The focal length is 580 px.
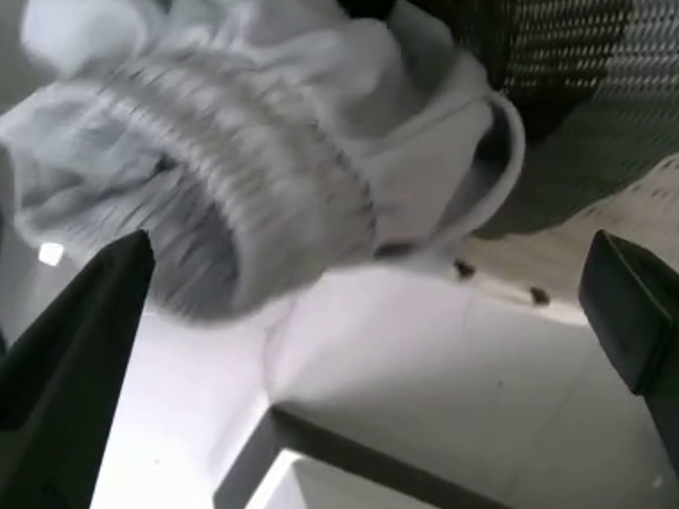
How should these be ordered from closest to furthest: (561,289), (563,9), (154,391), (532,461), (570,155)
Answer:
(561,289) → (570,155) → (563,9) → (154,391) → (532,461)

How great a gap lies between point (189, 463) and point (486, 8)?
628 millimetres

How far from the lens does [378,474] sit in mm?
741

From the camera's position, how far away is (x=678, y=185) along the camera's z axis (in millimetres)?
366

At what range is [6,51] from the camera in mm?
536

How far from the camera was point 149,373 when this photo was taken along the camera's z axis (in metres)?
0.658

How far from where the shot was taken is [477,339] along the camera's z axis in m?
0.774

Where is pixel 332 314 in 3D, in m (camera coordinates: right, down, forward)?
(-0.010, 0.073, 0.703)

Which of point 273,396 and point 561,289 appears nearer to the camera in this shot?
point 561,289

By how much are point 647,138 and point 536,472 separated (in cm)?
61.1

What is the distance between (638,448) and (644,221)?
28.60 inches

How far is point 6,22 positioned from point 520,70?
0.501 meters

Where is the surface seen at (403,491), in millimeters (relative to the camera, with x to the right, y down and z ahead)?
(83, 310, 748)

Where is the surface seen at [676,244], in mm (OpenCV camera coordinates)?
(174, -5, 301)

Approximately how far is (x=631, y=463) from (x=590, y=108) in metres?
0.665

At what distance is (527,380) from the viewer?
819 mm

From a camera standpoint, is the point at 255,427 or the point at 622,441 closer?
the point at 255,427

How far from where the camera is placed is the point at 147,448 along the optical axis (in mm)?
684

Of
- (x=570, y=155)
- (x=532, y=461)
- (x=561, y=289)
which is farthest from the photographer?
(x=532, y=461)

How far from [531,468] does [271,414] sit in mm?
427

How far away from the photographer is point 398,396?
765mm

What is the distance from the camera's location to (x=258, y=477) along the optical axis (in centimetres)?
65.0
